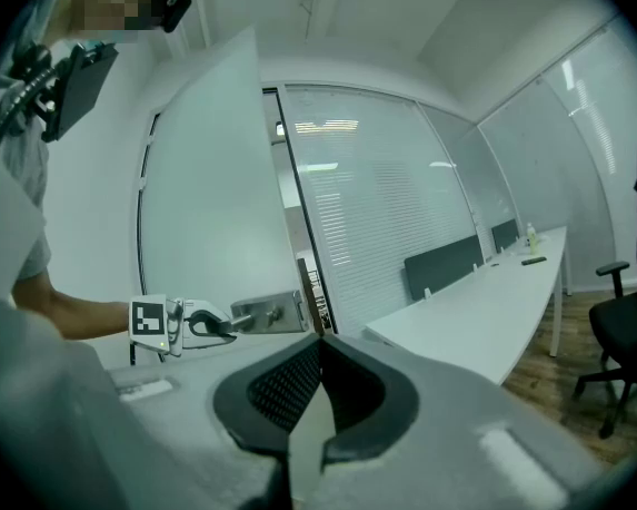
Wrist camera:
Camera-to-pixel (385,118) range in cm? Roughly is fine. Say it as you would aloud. ninety-six centimetres
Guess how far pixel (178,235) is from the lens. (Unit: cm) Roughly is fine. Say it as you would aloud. sixty-five centimetres
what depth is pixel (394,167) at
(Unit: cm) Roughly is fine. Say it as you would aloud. ninety-one centimetres
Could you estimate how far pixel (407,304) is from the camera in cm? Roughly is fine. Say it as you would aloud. eighty-two centimetres
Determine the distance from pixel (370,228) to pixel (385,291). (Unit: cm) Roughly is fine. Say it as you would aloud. thirty-three centimetres
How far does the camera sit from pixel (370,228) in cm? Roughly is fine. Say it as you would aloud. eighty-three centimetres
